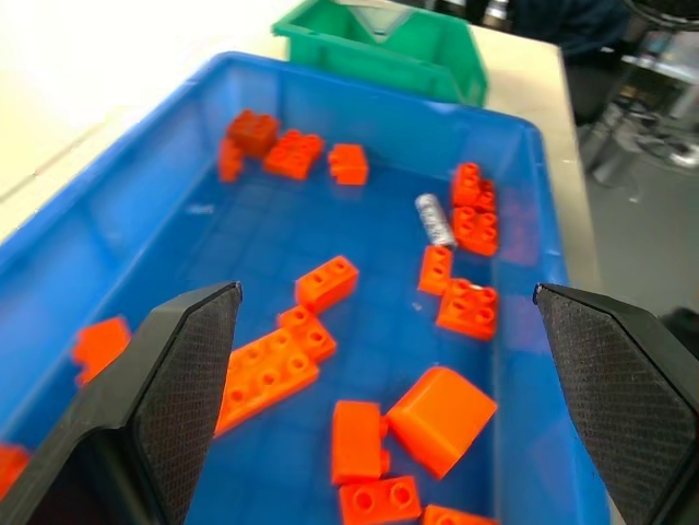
Q1. Measure the surface at (474, 273) to the surface at (245, 152), straight line. Give it in cm.
A1. 18.2

Q2. Which is further off, the surface at (389, 158) or the surface at (130, 251)?
A2. surface at (389, 158)

Q3. Does the camera see the surface at (474, 273) from a shorter distance than the surface at (666, 359)?
A3. no

Q4. Kindly provide the distance between the surface at (130, 251) and the surface at (238, 369). Give it in cm.
A4. 9.5

Q5. What's the depth of the surface at (245, 152) in this frame in cm?
A5. 31.2

Q6. what is distance of the surface at (261, 303) to the camera
Give it in cm.
A6. 23.0

Q7. What's the length of the vector from the surface at (261, 303) to the surface at (666, 359) in cm?
A7. 19.2

